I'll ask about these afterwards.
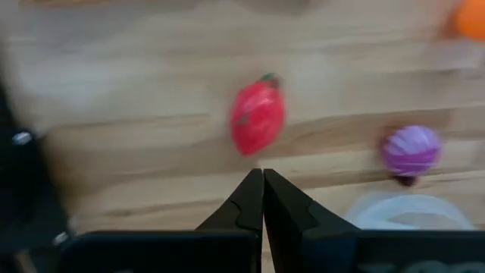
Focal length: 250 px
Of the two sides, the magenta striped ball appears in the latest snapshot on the right.
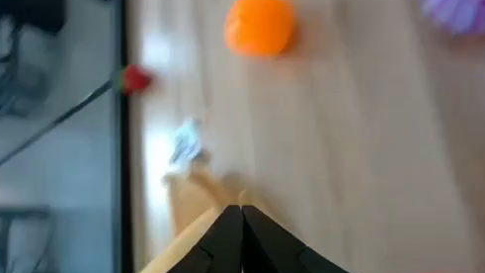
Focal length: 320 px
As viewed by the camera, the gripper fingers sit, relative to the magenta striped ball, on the left.
